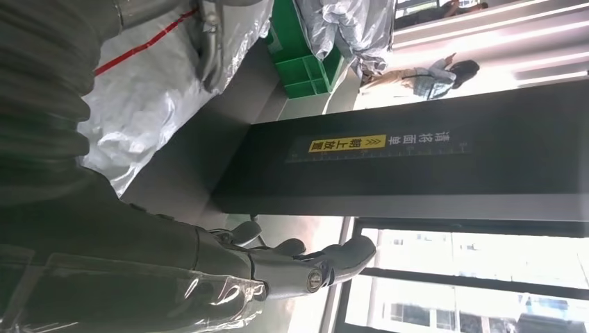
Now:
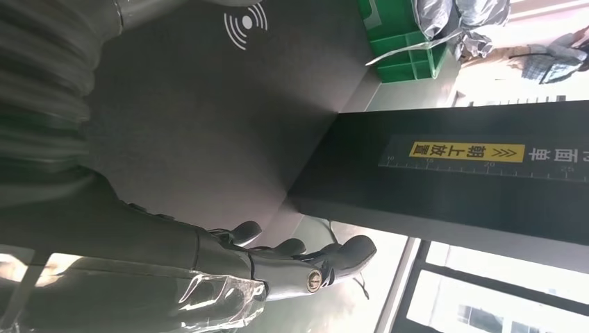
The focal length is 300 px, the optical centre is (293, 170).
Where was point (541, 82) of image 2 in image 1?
[428, 98]
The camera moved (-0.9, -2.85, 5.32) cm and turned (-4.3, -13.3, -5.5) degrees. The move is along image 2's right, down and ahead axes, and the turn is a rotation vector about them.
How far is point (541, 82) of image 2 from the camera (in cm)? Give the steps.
Same point in image 1: (428, 98)
Lens distortion: small
Without the rotation = (428, 98) rotated by (4.3, 13.3, 5.5) degrees = (537, 80)
Disparity in x = 537 - 541 = -4 px, too small to triangulate
Estimated depth ≈ 268.9 cm
